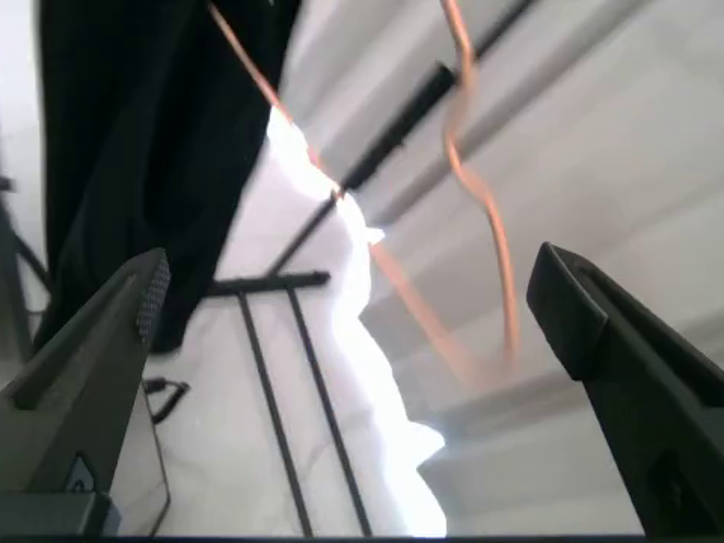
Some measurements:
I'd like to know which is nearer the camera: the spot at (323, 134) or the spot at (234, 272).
The spot at (234, 272)
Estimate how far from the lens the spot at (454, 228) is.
Approximately 121.1 cm
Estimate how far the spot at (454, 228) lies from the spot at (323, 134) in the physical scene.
Approximately 58.2 cm
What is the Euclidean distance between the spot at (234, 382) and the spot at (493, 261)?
Approximately 64.2 cm
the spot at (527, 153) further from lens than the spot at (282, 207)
Nope
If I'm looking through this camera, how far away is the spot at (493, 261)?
Approximately 111.0 cm
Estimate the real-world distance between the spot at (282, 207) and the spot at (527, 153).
Approximately 64.1 cm
